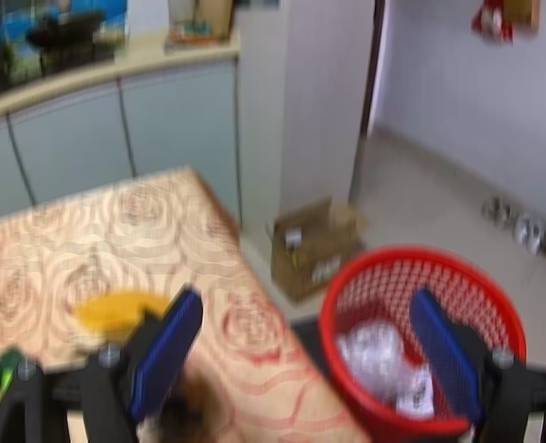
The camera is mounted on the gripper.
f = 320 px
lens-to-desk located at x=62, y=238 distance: 320 mm
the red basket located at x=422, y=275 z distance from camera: 332 mm
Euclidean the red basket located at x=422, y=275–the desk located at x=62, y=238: 426 mm
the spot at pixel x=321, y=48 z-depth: 756 mm
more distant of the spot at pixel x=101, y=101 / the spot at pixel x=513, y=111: the spot at pixel x=513, y=111
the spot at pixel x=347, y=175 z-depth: 1110 mm
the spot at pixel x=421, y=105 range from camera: 1873 mm
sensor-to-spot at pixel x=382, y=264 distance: 324 mm
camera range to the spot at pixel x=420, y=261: 324 mm
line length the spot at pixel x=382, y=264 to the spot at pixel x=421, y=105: 1963 mm
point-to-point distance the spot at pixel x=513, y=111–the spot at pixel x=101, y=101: 1931 mm
